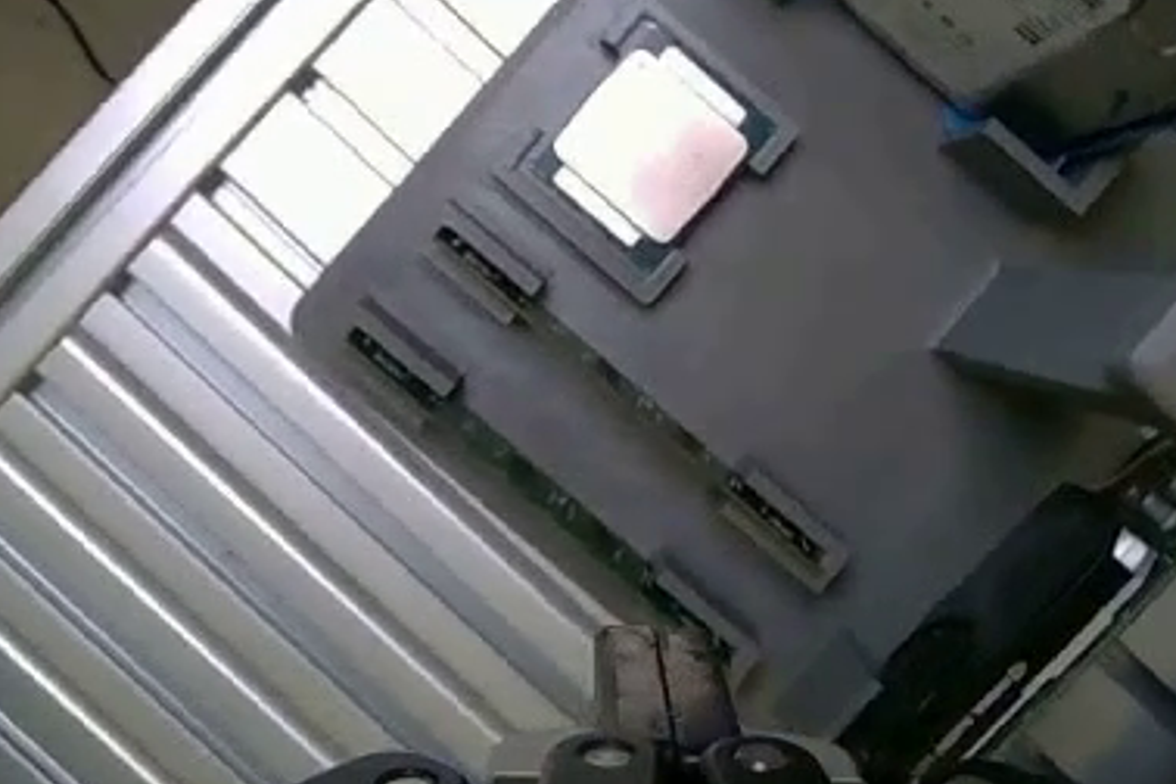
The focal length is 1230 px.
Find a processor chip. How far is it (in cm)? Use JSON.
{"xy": [658, 144], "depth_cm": 33.2}
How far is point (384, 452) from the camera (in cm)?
36.1
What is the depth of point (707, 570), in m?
0.35
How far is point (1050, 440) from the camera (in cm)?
34.6
